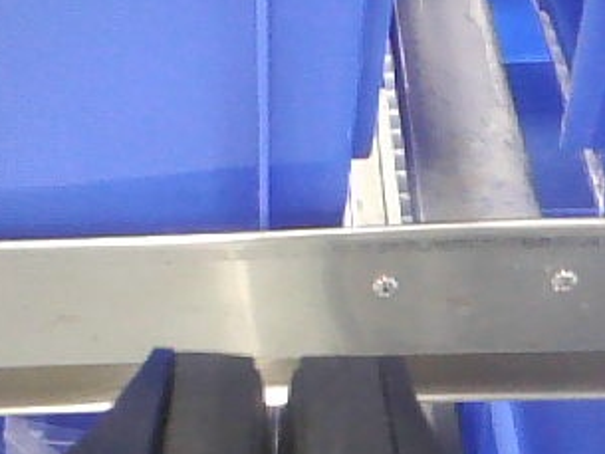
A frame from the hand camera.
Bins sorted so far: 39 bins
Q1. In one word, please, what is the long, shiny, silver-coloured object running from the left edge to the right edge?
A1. Rail

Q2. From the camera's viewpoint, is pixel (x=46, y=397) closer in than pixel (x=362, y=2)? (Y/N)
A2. N

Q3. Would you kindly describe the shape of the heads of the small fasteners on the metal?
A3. The fastener heads are round.

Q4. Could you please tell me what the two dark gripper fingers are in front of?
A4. The two dark gripper fingers are in front of the lower part of a horizontal metal rail.

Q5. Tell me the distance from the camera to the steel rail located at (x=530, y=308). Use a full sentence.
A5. In camera coordinates, the steel rail located at (x=530, y=308) has a depth of 0.324 m.

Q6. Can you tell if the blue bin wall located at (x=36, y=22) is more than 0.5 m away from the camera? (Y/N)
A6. N

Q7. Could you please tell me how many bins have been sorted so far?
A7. 39 bins

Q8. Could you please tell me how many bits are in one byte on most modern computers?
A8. Eight bits

